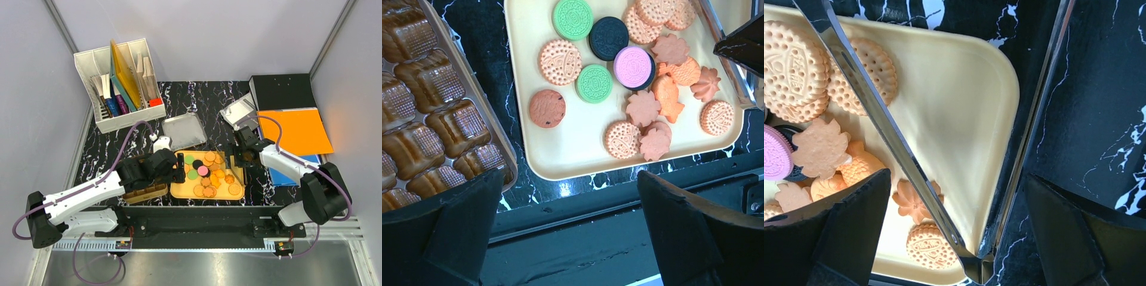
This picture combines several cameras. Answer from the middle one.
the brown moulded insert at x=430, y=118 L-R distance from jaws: left: 0.12 m
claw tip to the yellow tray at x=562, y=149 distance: 0.13 m
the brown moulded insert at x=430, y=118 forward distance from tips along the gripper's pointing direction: 0.06 m
